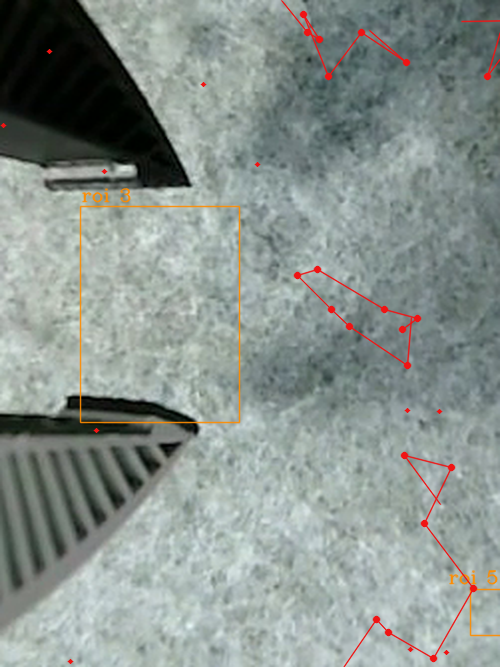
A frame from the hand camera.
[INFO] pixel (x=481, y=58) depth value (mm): 111
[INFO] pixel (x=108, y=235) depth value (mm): 135
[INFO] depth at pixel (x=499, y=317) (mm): 116
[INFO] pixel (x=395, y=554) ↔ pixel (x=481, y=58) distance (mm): 67
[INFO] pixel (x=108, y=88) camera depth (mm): 108
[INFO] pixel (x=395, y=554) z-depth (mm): 127
